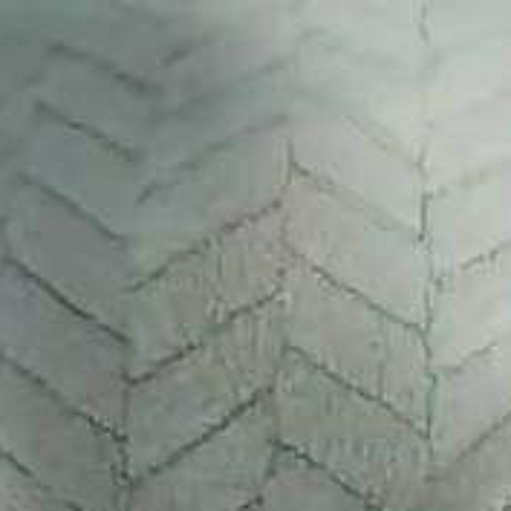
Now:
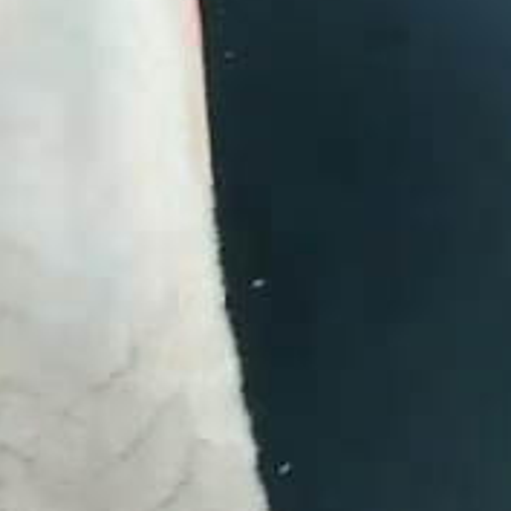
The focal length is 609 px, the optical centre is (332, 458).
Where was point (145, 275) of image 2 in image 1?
out of view
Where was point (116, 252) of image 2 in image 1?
out of view
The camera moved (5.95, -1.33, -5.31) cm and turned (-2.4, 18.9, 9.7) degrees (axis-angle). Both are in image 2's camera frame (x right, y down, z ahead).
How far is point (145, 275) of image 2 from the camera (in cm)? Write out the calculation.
Same point in image 1: out of view, so can't triangulate
Depth by eye ~ 17.1 cm
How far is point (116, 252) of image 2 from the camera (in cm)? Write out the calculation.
Same point in image 1: out of view, so can't triangulate
Depth by eye ~ 16.8 cm
